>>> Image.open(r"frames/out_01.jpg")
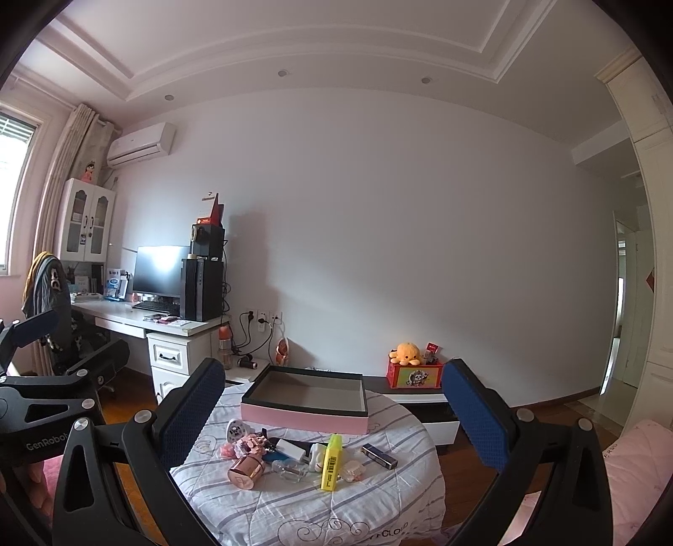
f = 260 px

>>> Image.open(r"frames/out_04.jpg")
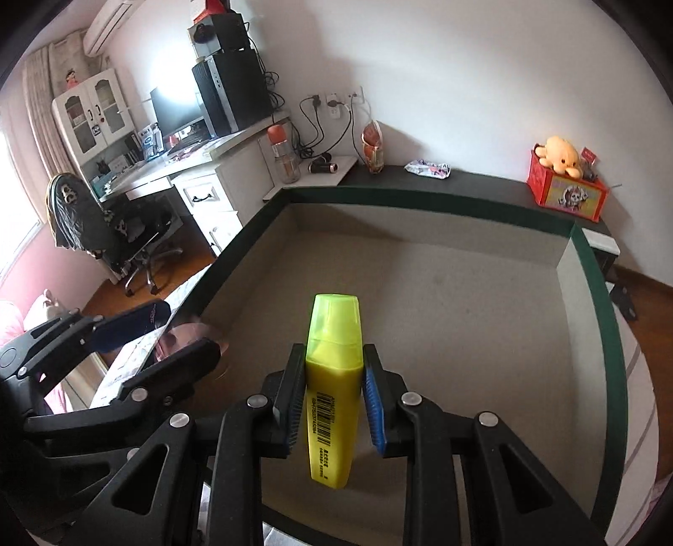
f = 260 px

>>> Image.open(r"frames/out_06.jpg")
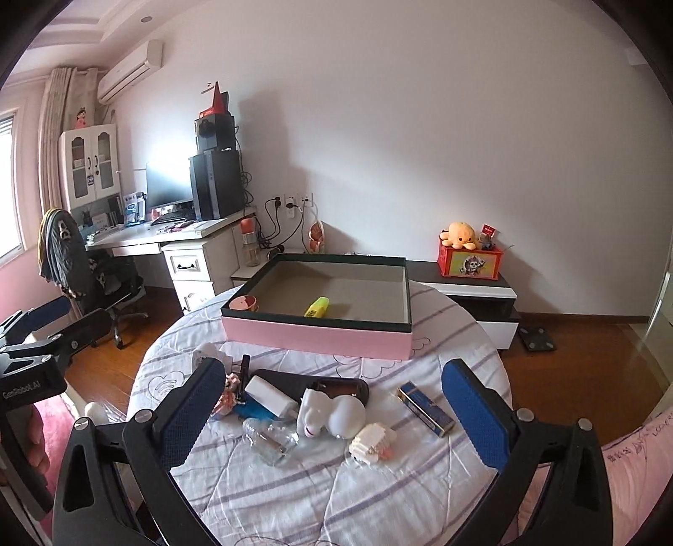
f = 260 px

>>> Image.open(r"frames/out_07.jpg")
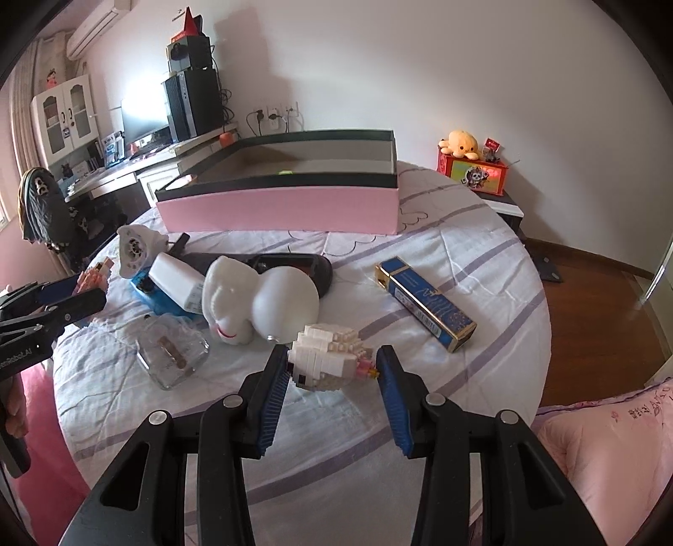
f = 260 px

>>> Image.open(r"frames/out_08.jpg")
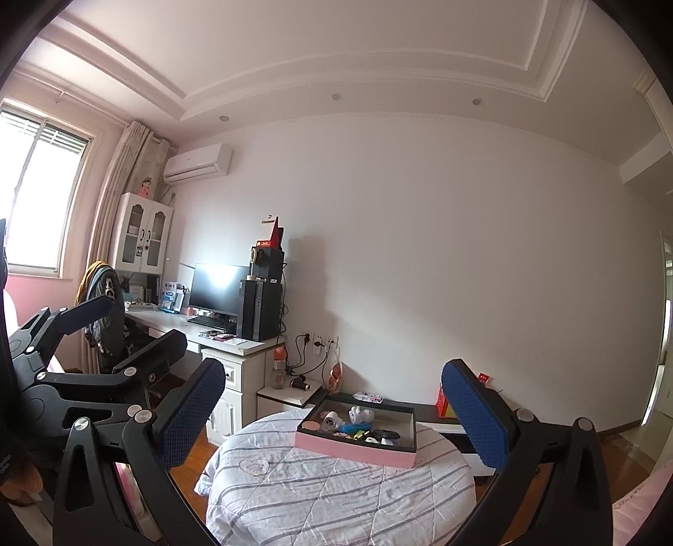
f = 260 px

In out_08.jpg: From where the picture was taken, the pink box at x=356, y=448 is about 50 cm away.
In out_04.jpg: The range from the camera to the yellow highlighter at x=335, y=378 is 10 cm.
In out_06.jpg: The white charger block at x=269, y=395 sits 25 cm from the camera.
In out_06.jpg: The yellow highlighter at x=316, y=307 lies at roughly 43 cm from the camera.
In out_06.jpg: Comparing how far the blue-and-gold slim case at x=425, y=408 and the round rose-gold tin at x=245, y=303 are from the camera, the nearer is the blue-and-gold slim case.
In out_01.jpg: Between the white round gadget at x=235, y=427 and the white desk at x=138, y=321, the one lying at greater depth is the white desk.
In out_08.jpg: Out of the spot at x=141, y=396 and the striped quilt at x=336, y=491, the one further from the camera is the striped quilt at x=336, y=491.
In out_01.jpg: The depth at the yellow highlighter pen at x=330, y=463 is 35 cm.
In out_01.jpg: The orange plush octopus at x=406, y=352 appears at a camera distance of 147 cm.
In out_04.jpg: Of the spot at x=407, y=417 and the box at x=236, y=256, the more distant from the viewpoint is the box at x=236, y=256.
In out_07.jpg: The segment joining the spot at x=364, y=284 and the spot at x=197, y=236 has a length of 20 cm.
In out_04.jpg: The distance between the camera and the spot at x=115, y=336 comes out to 11 cm.
